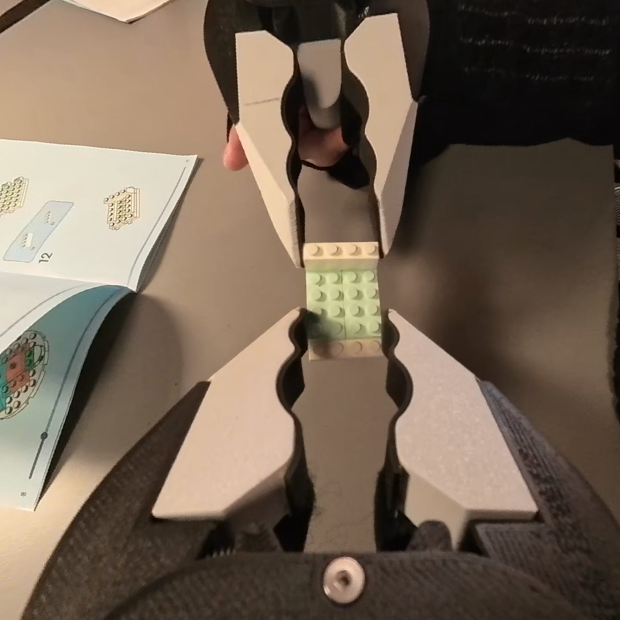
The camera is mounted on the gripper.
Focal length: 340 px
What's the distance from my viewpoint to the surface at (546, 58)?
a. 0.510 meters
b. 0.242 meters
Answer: b. 0.242 meters
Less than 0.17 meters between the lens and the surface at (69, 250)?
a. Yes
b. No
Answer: b. No
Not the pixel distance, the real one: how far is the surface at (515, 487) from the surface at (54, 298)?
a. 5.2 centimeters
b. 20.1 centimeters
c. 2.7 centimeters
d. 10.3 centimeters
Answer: b. 20.1 centimeters
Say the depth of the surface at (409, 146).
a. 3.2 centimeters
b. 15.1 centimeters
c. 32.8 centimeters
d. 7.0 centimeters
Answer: b. 15.1 centimeters
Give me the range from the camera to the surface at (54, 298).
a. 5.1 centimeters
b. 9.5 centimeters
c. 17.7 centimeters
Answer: c. 17.7 centimeters
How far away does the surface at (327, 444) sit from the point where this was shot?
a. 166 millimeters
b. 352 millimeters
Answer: a. 166 millimeters
